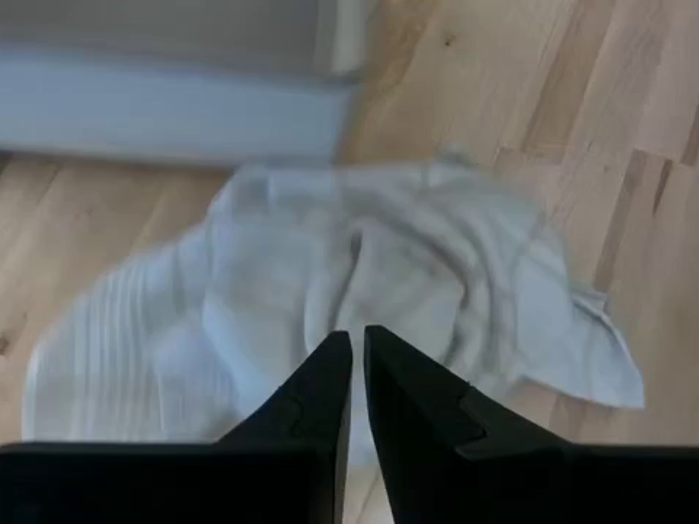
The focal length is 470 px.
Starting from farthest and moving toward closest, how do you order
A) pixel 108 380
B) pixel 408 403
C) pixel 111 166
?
pixel 111 166
pixel 108 380
pixel 408 403

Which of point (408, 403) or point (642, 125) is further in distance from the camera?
point (642, 125)

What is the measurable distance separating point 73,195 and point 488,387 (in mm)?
330

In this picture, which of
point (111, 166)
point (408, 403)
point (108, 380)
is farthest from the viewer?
point (111, 166)

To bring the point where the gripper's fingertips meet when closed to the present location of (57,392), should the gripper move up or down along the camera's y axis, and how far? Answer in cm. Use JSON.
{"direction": "down", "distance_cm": 6.4}

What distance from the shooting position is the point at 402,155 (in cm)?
35.3

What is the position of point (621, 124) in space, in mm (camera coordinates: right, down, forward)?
(198, -101, 357)

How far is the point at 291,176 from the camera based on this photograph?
0.32 metres

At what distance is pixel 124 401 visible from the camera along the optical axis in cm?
28.4

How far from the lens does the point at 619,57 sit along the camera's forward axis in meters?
0.37

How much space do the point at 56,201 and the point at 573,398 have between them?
39.4 cm

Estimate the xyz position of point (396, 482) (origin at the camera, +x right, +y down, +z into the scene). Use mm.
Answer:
(8, 38, 81)

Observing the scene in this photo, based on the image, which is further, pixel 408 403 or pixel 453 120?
pixel 453 120

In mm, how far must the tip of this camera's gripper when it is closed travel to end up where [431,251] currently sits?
203

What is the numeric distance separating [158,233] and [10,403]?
6.08 inches

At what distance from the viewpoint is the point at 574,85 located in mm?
366

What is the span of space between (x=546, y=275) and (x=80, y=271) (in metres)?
0.32

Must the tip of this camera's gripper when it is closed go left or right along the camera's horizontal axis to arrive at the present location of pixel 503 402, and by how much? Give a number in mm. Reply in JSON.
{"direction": "right", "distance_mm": 94}

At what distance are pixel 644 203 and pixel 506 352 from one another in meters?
0.15

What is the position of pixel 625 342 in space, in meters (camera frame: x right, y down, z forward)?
(0.177, 0.052, 0.313)

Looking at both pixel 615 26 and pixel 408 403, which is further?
pixel 615 26

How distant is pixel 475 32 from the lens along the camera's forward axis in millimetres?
381

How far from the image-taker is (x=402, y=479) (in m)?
0.08

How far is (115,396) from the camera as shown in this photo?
28.5 centimetres

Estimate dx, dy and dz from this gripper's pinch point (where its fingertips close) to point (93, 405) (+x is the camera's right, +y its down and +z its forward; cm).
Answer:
(-16.4, 7.0, 17.5)

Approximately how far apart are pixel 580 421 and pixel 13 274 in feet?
1.33

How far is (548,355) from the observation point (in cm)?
30.5
